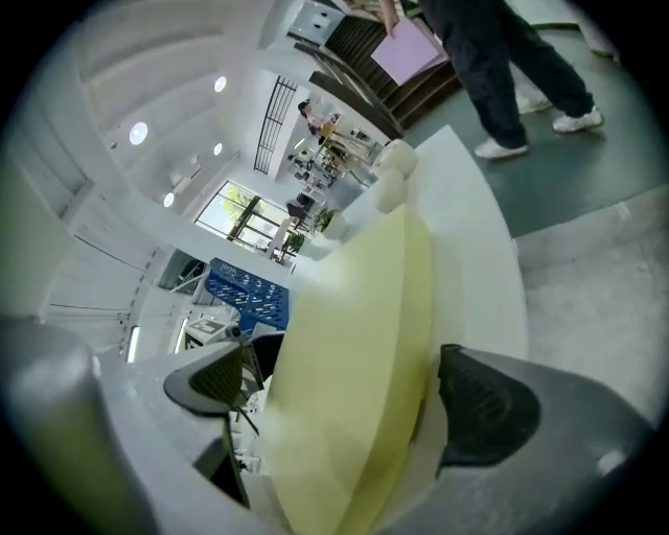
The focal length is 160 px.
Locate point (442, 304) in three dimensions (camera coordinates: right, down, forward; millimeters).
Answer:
(83, 28, 109)

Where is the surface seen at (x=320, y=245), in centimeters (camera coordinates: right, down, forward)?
(-4.9, -7.0, 47.5)

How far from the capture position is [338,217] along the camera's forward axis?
0.317 meters

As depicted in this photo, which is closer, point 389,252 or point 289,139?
point 389,252

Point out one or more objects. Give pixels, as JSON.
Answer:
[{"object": "blue holder", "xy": [247, 293]}]

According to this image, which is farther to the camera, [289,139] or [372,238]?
[289,139]

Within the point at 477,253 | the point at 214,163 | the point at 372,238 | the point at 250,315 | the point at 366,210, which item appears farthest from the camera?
the point at 214,163

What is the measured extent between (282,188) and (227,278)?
27.357ft

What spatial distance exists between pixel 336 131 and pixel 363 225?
203.9cm

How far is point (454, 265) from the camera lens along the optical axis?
11.4 cm

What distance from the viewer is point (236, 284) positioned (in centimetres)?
44.8

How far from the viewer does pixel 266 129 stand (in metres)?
4.872

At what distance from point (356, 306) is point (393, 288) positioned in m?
0.034

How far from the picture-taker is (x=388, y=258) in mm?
128

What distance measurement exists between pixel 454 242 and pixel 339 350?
0.138 meters

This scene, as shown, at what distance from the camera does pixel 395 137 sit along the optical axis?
1536mm

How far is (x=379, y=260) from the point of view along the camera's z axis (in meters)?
0.133

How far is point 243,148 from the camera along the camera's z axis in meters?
5.807
